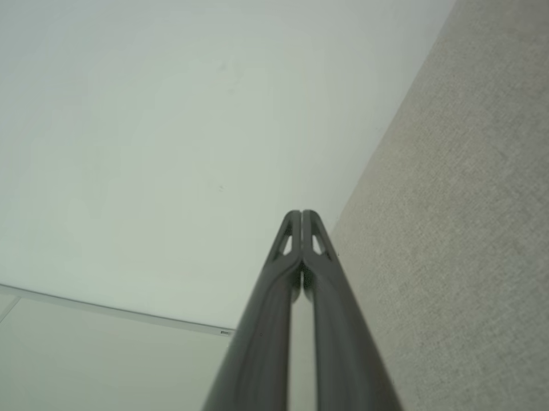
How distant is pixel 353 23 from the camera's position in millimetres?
507

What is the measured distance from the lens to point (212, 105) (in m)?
0.63

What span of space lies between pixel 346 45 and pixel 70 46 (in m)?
0.52

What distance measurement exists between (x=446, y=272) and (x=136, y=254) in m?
0.86

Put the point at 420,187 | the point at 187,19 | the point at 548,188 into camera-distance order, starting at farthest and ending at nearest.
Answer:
the point at 187,19 > the point at 420,187 > the point at 548,188

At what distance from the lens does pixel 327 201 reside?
0.73 m

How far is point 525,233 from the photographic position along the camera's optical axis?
0.14 meters

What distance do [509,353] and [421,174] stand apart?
0.15 m

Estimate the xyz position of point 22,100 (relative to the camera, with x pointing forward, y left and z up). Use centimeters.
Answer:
(59.4, 51.7, 21.6)

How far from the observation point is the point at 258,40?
545 mm

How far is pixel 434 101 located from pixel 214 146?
0.53 m

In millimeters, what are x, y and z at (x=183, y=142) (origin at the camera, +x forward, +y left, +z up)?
(687, 217, 152)

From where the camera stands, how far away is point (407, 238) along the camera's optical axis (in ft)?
0.80

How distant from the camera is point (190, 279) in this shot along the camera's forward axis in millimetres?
961

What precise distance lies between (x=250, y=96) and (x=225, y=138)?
12.0 centimetres

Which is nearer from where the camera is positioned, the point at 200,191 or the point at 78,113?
the point at 78,113

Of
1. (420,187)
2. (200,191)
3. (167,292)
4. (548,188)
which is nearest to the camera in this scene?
(548,188)

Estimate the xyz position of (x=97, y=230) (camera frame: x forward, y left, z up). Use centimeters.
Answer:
(80.0, 48.1, -6.7)

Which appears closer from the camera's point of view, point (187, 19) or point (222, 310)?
point (187, 19)

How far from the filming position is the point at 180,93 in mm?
606

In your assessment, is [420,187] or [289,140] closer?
[420,187]

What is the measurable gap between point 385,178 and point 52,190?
0.79 metres

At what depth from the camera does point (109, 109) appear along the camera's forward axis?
24.01 inches
